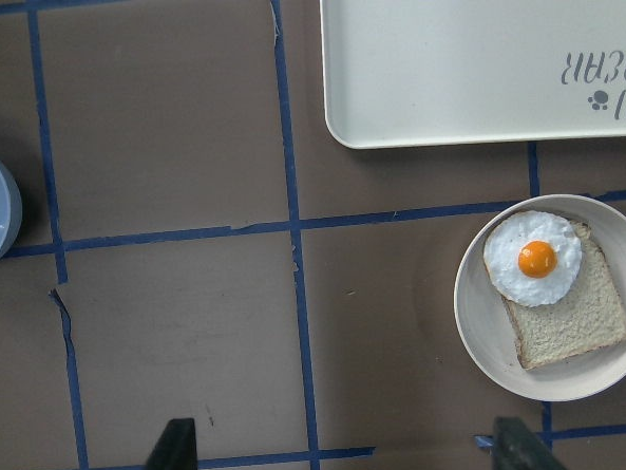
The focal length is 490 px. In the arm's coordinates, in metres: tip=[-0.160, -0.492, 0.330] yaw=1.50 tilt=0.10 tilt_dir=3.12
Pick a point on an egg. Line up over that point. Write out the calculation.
Egg: at (533, 248)
Going straight down, the gripper lands at: (319, 306)
Offset right in the image ≈ 0.198 m
Offset up in the image ≈ 0.053 m
Image right, in the arm's axes = (cos(yaw), sin(yaw)) = (cos(1.50), sin(1.50)) = (0.071, 0.997)
Image up, in the arm's axes = (-sin(yaw), cos(yaw)) = (-0.997, 0.071)
Move = offset right × image right + offset up × image up = 0.198 × (0.071, 0.997) + 0.053 × (-0.997, 0.071) = (-0.039, 0.201) m
Target = tip + move = (-0.160, -0.492) + (-0.039, 0.201) = (-0.199, -0.291) m
Length of the move = √((-0.039)² + 0.201²) = 0.205 m
Lined up before moving (within 0.02 m)? 0.205 ≥ 0.02, so no
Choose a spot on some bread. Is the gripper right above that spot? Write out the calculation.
Bread: at (587, 321)
Going straight down, the gripper lands at: (319, 306)
Offset right in the image ≈ 0.256 m
Offset up in the image ≈ -0.018 m
Image right, in the arm's axes = (cos(yaw), sin(yaw)) = (cos(1.50), sin(1.50)) = (0.071, 0.997)
Image up, in the arm's axes = (-sin(yaw), cos(yaw)) = (-0.997, 0.071)
Move = offset right × image right + offset up × image up = 0.256 × (0.071, 0.997) + (-0.018) × (-0.997, 0.071) = (0.036, 0.254) m
Target = tip + move = (-0.160, -0.492) + (0.036, 0.254) = (-0.124, -0.238) m
Length of the move = √(0.036² + 0.254²) = 0.257 m
Lined up (within 0.02 m)? 0.257 ≥ 0.02, so no
